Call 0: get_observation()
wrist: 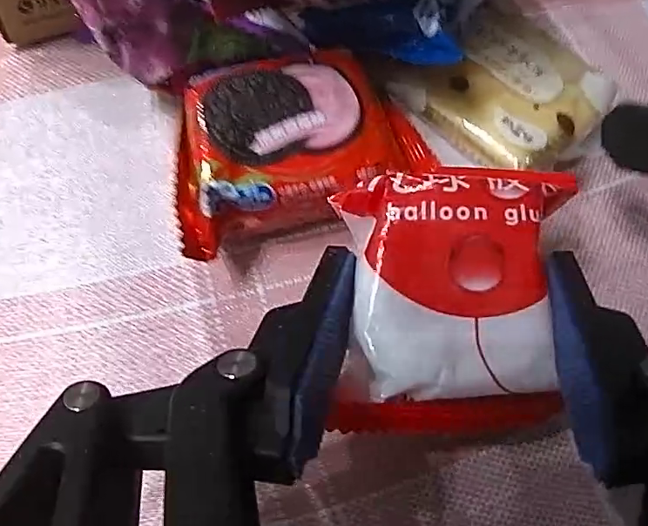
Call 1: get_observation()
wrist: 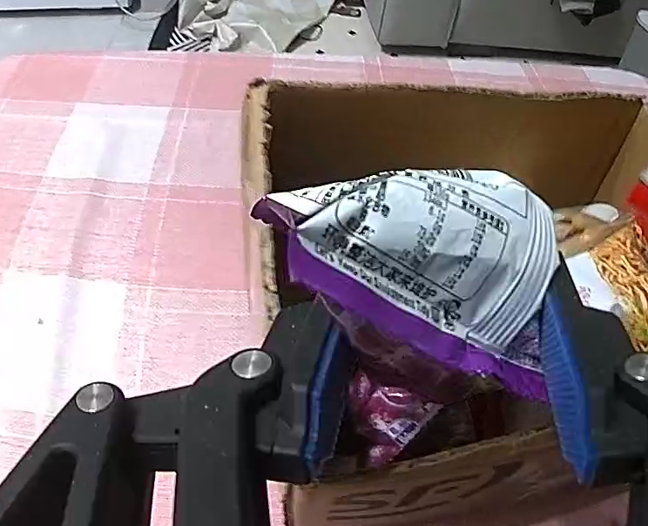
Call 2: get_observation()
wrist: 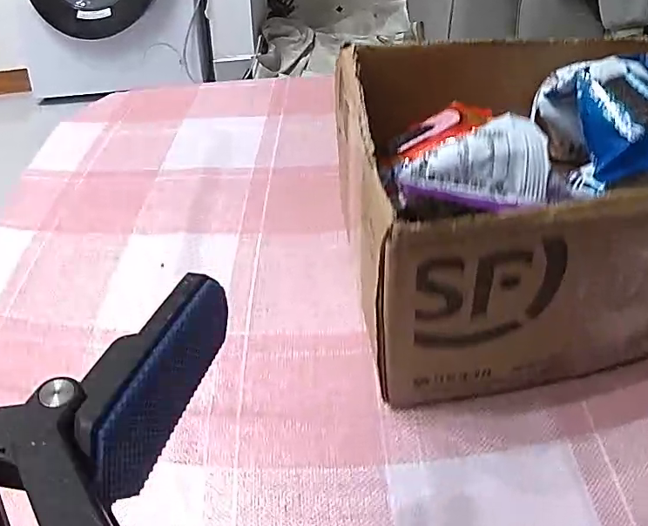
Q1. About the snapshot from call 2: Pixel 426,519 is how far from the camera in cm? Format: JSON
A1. {"value_cm": 22.5}

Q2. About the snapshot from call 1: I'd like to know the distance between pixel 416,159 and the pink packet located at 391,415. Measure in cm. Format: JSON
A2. {"value_cm": 18.6}

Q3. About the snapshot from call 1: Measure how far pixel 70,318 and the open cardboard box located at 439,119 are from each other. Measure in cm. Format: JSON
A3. {"value_cm": 24.8}

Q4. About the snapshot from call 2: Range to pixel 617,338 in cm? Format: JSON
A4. {"value_cm": 24.6}

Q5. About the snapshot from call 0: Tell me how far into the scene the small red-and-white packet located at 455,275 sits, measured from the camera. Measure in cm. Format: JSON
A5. {"value_cm": 11.6}

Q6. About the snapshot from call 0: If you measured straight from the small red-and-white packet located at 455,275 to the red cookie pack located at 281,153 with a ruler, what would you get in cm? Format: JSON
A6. {"value_cm": 7.6}

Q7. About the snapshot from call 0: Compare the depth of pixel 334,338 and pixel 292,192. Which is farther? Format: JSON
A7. {"value": "pixel 292,192"}

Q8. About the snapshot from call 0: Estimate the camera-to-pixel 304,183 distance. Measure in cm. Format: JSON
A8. {"value_cm": 16.6}

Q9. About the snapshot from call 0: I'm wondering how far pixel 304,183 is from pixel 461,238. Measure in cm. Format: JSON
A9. {"value_cm": 6.2}

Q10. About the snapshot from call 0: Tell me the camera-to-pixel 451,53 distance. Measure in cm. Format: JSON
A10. {"value_cm": 17.6}

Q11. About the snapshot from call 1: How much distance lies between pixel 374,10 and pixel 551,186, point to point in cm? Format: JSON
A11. {"value_cm": 144.3}

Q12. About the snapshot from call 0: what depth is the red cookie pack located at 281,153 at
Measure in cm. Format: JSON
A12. {"value_cm": 16.7}

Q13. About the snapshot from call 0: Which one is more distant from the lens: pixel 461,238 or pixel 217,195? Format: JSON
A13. {"value": "pixel 217,195"}

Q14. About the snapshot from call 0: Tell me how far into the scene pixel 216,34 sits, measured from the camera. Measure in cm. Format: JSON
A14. {"value_cm": 17.2}

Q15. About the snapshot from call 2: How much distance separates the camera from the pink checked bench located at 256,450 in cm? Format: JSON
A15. {"value_cm": 26.0}

